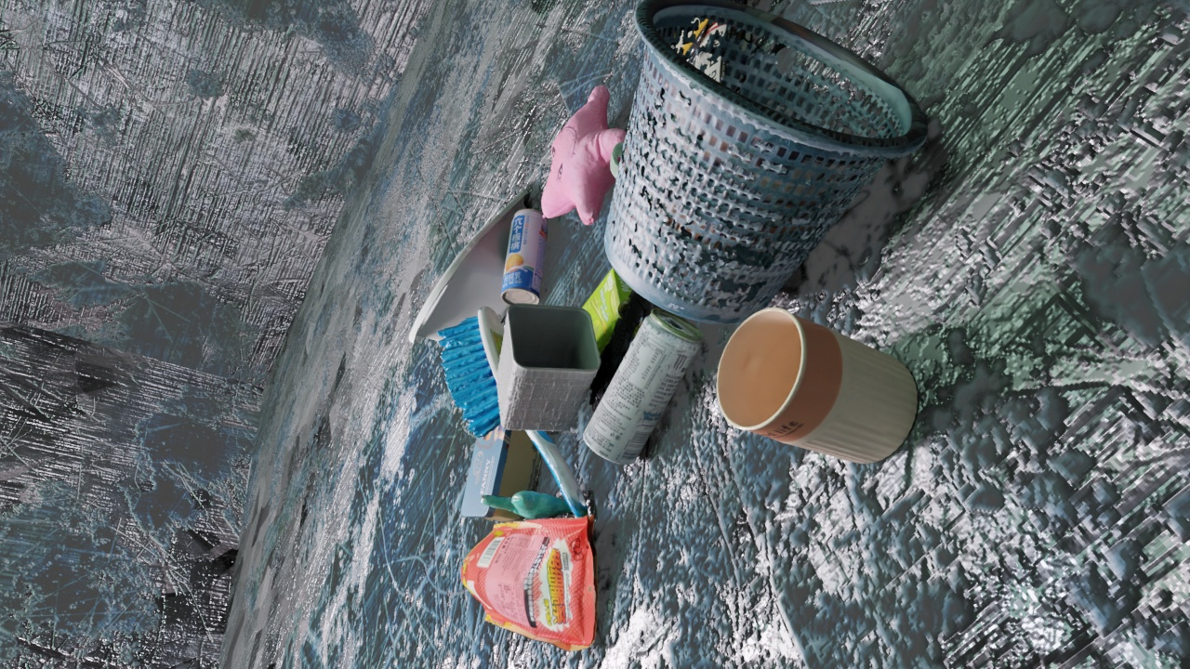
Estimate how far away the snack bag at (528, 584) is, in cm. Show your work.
Opposite edges: (462, 581), (595, 582)
True span: about 13.7 cm
Span in pixels = sqrt((595 - 462)^2 + (582 - 581)^2) = 133 px
Focal length: about 850 px
Depth = focal length * true span / span in pixels = 850 * 13.7 / 133 = 87.6 cm
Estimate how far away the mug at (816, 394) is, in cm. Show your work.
Opposite edges: (721, 353), (910, 432)
True span: about 13.9 cm
Span in pixels = sqrt((910 - 721)^2 + (432 - 353)^2) = 205 px
Depth = focal length * true span / span in pixels = 850 * 13.9 / 205 = 57.6 cm
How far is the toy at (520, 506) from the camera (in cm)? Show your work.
Opposite edges: (483, 503), (567, 503)
True span: about 9.3 cm
Span in pixels = 567 - 483 = 84 px
Depth = focal length * true span / span in pixels = 850 * 9.3 / 84 = 94.1 cm
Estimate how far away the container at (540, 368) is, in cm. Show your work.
Opposite edges: (546, 305), (546, 431)
True span: about 13.4 cm
Span in pixels = 431 - 305 = 126 px
Depth = focal length * true span / span in pixels = 850 * 13.4 / 126 = 90.4 cm
